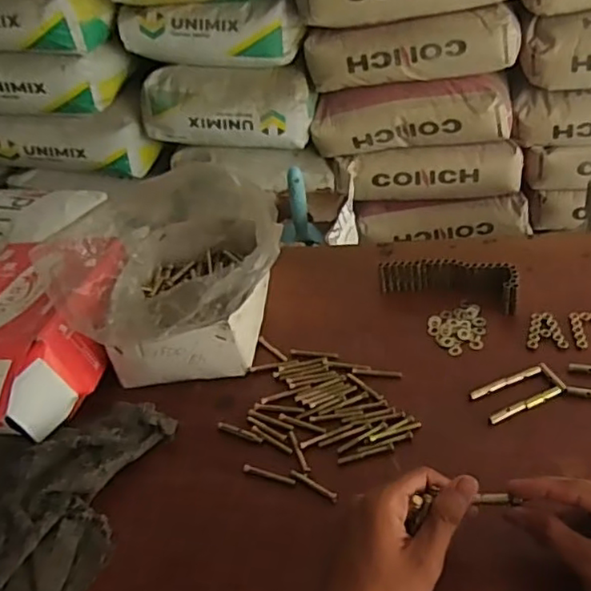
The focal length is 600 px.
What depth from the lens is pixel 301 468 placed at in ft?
1.637

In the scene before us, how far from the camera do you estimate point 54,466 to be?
52.7 centimetres

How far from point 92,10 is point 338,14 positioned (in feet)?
1.515

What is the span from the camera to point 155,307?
670 millimetres

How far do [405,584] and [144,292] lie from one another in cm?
42.3

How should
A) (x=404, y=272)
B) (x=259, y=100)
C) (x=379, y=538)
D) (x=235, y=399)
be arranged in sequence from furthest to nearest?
(x=259, y=100) → (x=404, y=272) → (x=235, y=399) → (x=379, y=538)

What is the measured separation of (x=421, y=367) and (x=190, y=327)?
0.720 feet

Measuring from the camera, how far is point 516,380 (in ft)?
1.717

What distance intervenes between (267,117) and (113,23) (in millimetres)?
337

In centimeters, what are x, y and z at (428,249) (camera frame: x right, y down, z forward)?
(16.6, -5.5, 71.7)

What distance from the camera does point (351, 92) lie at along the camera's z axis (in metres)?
1.207

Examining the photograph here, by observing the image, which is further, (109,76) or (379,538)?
(109,76)

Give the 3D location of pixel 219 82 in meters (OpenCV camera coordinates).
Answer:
(-0.137, -0.416, 1.231)

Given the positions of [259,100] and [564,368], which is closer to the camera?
[564,368]

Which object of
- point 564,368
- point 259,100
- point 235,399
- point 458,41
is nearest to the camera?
point 564,368

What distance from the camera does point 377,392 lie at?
54.7cm

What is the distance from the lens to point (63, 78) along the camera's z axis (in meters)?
1.256

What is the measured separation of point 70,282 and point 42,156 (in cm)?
83.9

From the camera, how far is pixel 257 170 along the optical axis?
1321 millimetres

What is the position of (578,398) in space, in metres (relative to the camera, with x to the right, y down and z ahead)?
(0.251, 0.091, 0.495)

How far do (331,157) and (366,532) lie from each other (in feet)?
3.313

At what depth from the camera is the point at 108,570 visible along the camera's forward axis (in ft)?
1.524

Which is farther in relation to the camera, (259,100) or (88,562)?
(259,100)
